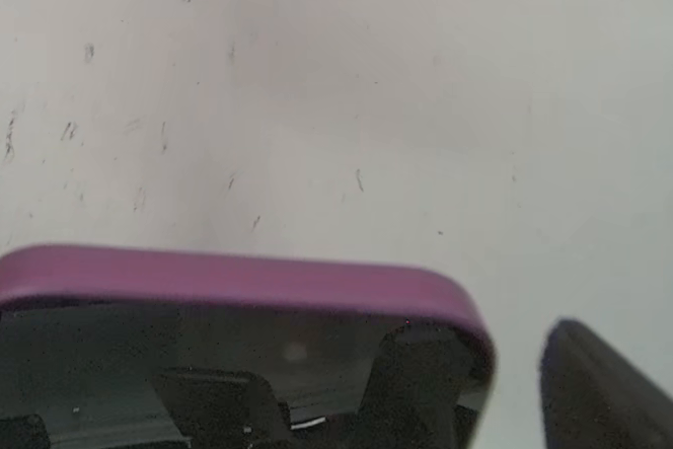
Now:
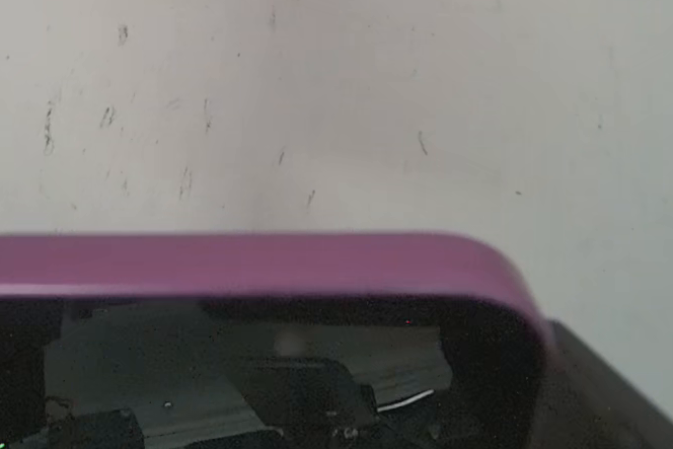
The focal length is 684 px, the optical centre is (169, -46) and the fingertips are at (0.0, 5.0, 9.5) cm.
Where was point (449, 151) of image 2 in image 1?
[383, 187]
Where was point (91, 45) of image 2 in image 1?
[56, 60]
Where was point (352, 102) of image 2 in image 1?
[299, 136]
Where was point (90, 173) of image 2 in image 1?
[48, 184]
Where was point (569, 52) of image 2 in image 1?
[492, 108]
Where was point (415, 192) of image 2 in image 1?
[350, 222]
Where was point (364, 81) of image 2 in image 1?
[311, 118]
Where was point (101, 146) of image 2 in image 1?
[61, 159]
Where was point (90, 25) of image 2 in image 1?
[56, 42]
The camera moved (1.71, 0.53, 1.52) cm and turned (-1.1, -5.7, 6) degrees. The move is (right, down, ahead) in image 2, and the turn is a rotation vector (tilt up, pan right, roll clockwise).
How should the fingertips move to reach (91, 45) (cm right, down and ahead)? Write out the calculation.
Match in image 1: (56, 60)
Lens distortion: small
Corrected for the turn = (56, 60) rotated by (1.1, 5.7, -6) degrees = (136, 53)
Parallax in x = 136 - 91 = 45 px
Pixels from centre = 136 - 169 = -33 px
Depth = (focal length · move right - pixels from centre · move ahead) / parallax = (684 · 1.71 - (-33) · 1.52) / 45 = (1169.64 - (-50.16)) / 45 = 1219.8 / 45 = 27.1 cm
Right of the camera ≈ -3.1 cm
Down from the camera ≈ 3.4 cm
Offset = (right, down, depth) - fingertips = (-3.1, 3.4, 27.1) - (0.0, 5.0, 9.5) = (-3.1, -1.6, 17.6) cm
Is that point where the fingertips would close? no
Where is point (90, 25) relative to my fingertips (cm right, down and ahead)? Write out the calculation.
Match in image 1: (56, 42)
Lens distortion: small
Corrected for the turn = (56, 42) rotated by (1.1, 5.7, -6) degrees = (134, 35)
Parallax in x = 134 - 90 = 44 px
Pixels from centre = 134 - 169 = -35 px
Depth = (focal length · move right - pixels from centre · move ahead) / parallax = (684 · 1.71 - (-35) · 1.52) / 44 = (1169.64 - (-53.2)) / 44 = 1222.84 / 44 = 27.8 cm
Right of the camera ≈ -3.2 cm
Down from the camera ≈ 2.7 cm
Offset = (right, down, depth) - fingertips = (-3.2, 2.7, 27.8) - (0.0, 5.0, 9.5) = (-3.2, -2.3, 18.3) cm
Is that point where the fingertips would close? no
